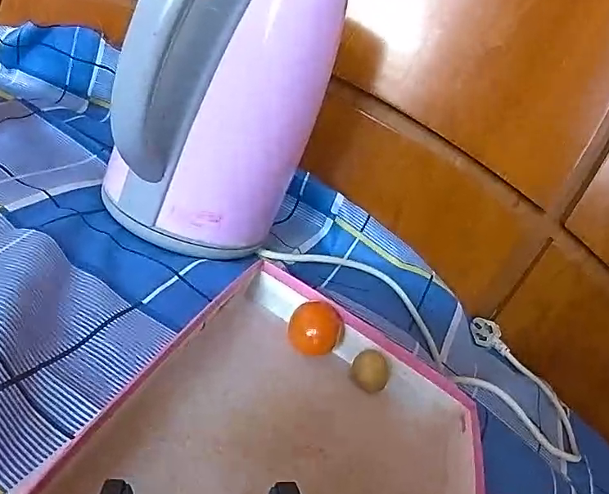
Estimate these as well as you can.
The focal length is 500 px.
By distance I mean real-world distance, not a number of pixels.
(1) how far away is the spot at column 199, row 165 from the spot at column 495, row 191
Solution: Approx. 33.7 centimetres
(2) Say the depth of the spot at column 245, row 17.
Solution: Approx. 30.1 centimetres
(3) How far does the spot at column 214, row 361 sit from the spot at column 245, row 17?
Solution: Approx. 21.7 centimetres
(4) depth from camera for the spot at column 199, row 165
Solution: Approx. 33.8 centimetres
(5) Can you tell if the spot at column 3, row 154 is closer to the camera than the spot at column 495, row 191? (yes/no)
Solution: Yes
